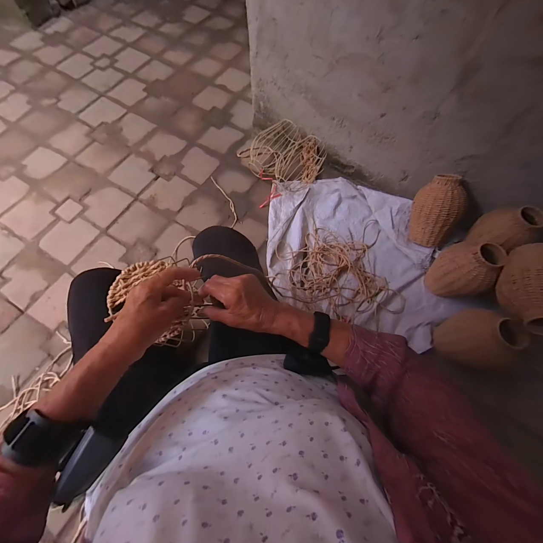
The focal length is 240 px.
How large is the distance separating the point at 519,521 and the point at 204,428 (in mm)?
260

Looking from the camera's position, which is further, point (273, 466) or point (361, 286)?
point (361, 286)

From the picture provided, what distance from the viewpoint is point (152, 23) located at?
1.725m

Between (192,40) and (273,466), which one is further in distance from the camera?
(192,40)

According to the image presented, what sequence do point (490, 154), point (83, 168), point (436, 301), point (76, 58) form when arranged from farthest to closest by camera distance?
point (76, 58) → point (83, 168) → point (436, 301) → point (490, 154)

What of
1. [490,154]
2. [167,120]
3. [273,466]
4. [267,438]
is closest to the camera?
[273,466]

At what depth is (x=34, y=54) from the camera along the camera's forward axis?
4.963 feet

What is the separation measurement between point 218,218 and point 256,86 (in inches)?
23.84

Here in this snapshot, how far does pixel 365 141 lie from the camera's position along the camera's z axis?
102.1 centimetres

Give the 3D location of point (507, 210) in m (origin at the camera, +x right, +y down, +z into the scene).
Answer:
(0.889, -0.228, 0.914)

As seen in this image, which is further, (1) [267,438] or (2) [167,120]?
(2) [167,120]

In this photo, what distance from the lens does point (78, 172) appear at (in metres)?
1.169

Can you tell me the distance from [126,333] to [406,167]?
1.189 metres

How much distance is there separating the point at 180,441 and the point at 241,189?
1.072 m

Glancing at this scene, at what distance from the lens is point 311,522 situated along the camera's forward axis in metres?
0.165

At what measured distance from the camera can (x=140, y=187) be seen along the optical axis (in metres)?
1.139

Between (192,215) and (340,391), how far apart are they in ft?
3.129

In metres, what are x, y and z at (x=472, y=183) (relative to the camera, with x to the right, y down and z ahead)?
(0.771, -0.338, 0.933)

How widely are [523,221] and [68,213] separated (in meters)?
1.830

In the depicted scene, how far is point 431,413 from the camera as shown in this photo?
25.5 cm

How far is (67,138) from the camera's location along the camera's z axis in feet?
4.086

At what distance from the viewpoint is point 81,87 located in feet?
4.644

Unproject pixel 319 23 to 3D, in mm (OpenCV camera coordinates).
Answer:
(153, -786, 768)
